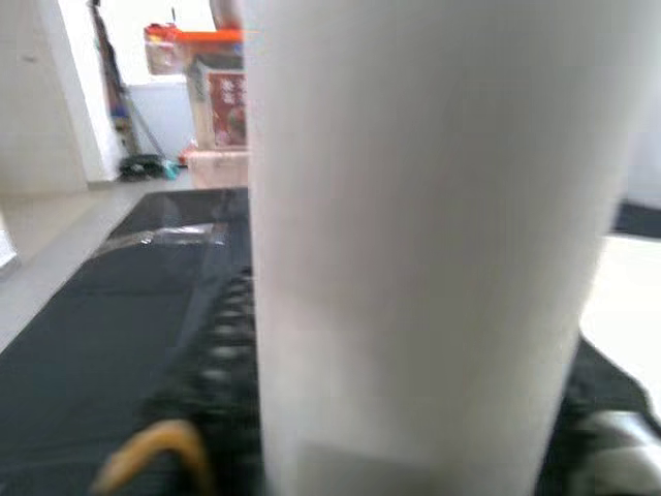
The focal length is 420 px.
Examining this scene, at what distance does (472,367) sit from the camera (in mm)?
48

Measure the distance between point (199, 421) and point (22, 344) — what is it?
0.37m

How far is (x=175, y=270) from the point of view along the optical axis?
1.477ft

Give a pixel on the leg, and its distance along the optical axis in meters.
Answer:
(413, 226), 0.041 meters

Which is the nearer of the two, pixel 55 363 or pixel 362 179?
pixel 362 179

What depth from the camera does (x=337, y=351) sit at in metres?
0.05

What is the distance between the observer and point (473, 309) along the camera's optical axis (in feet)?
0.15

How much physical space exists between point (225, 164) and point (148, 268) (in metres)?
0.57

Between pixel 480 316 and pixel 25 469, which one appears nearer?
pixel 480 316

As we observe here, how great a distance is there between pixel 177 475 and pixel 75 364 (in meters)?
0.32

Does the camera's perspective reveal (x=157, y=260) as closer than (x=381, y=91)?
No

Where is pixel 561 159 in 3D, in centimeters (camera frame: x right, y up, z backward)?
(2.2, 0.8, -4.0)

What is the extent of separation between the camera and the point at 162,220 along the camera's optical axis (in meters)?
0.58

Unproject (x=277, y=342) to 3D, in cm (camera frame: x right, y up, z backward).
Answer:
(-0.8, -1.4, -5.7)

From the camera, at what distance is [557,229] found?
0.139 ft

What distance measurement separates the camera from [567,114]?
3.8 cm

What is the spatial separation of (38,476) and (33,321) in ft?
0.59

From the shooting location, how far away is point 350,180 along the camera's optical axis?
1.58 inches
